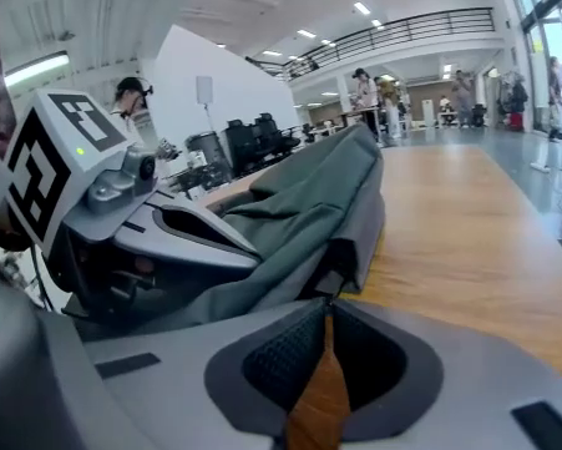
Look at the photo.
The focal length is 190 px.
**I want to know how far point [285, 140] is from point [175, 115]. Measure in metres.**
2.13 meters.

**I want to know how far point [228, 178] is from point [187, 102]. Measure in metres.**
2.28 meters.

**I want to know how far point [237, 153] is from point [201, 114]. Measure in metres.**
1.04 meters.

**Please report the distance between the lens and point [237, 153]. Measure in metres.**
3.59 meters.

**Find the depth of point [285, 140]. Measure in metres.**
3.69 meters.

